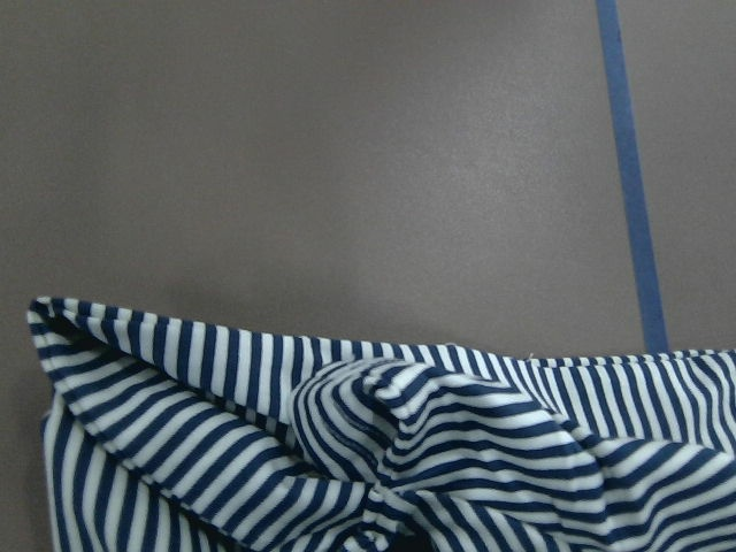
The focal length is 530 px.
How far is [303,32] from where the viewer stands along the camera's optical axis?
215 millimetres

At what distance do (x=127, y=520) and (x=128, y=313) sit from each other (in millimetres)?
63

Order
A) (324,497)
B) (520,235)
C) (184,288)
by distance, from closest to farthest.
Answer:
(324,497)
(184,288)
(520,235)

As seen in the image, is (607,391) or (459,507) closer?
(459,507)

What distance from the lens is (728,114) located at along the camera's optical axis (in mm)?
238

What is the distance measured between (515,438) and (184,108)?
0.539 feet

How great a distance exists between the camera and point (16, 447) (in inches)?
6.54

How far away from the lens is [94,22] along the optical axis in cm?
20.3

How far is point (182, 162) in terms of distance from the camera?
0.194m

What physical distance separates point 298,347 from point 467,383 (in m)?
0.056

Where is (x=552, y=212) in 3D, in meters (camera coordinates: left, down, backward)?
(-0.073, -0.027, -0.212)

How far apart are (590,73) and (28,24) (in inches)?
8.91

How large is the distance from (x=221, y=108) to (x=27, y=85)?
6.9 centimetres

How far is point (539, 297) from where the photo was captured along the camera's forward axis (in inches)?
7.96

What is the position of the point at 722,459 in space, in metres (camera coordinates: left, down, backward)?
(-0.115, 0.058, -0.172)

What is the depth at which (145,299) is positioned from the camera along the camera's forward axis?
0.180 meters

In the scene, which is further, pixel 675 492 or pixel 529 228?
pixel 529 228

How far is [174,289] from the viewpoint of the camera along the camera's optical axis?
0.182 metres

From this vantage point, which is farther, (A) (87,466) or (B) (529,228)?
(B) (529,228)

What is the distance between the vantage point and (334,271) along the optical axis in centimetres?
19.2

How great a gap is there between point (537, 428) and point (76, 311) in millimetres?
146

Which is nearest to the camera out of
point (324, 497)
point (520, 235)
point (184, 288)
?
point (324, 497)

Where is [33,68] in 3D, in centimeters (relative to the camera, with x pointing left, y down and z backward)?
(12.3, -7.7, -19.5)
